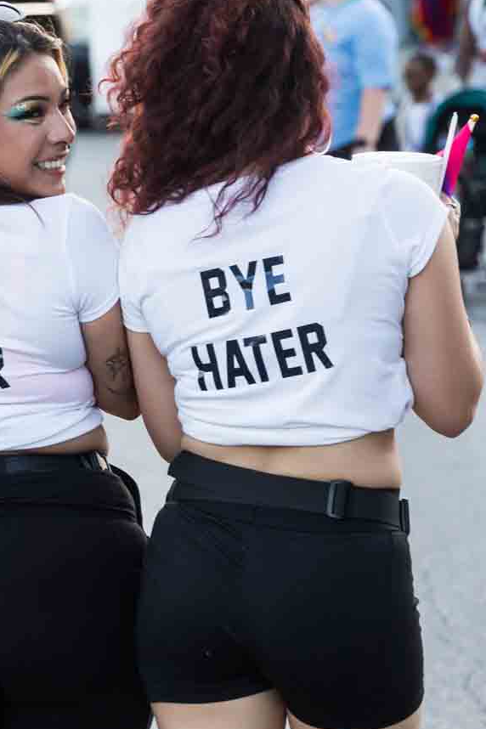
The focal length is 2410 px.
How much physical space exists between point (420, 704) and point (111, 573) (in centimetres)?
46

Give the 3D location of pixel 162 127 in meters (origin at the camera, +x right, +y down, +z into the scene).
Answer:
(-0.11, -0.32, 3.24)

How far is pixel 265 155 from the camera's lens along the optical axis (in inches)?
126

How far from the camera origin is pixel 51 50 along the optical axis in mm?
3375

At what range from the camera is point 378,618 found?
10.6 feet

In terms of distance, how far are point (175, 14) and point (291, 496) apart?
2.18ft

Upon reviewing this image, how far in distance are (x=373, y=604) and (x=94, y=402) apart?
49cm

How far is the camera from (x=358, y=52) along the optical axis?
10.7 metres

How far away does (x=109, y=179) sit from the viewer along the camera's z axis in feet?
11.1

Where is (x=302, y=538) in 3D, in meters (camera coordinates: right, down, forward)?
(0.08, 0.23, 3.21)

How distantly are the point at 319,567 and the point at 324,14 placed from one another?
308 inches

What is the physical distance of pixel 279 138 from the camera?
10.5ft

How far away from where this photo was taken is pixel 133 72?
326cm

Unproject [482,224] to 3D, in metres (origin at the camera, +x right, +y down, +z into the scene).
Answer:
(1.21, -0.71, 12.35)

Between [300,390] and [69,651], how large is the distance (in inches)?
18.5

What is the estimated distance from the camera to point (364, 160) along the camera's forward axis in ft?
10.8

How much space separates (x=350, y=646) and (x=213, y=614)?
19 centimetres

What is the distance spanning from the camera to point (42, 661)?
322 cm
